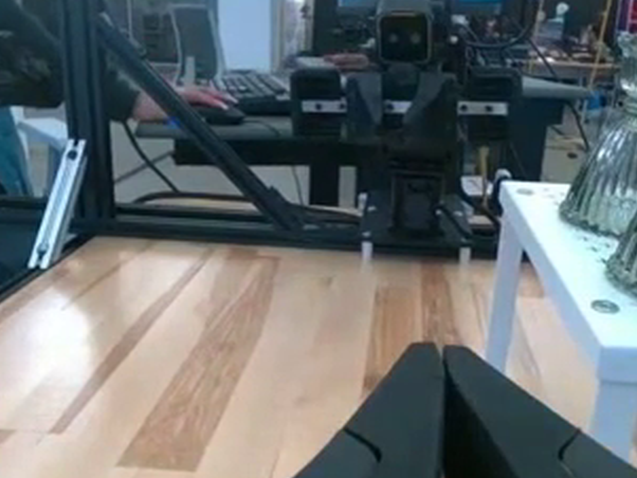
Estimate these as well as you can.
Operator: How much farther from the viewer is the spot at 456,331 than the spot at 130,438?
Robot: Approximately 15.2 cm
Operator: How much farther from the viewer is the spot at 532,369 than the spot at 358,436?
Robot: Approximately 43.6 cm
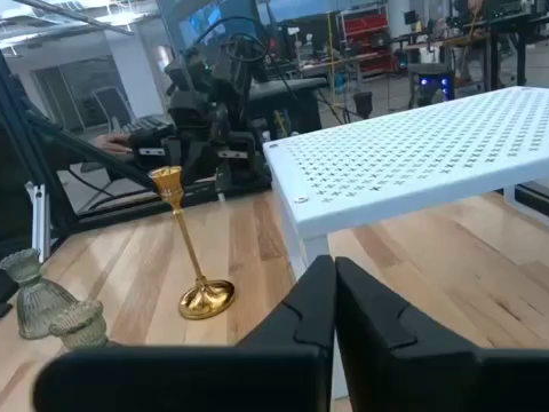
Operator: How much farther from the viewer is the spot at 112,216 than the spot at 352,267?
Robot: Approximately 67.1 cm
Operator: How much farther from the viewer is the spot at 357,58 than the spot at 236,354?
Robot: Approximately 417.5 cm
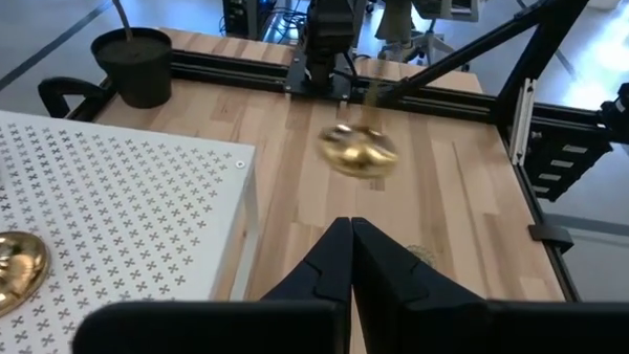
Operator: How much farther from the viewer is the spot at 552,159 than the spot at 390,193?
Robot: Approximately 19.7 cm
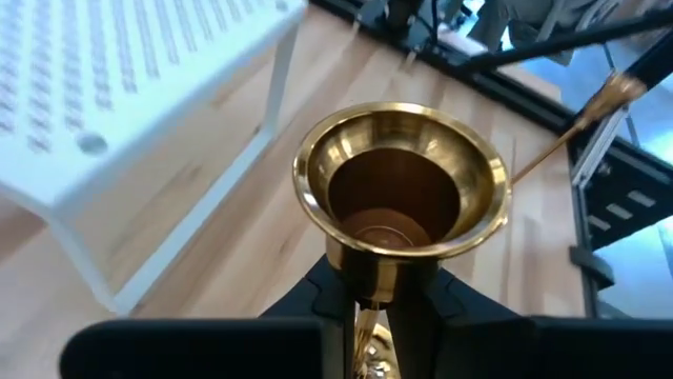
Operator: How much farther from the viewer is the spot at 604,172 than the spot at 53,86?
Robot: Approximately 47.9 cm
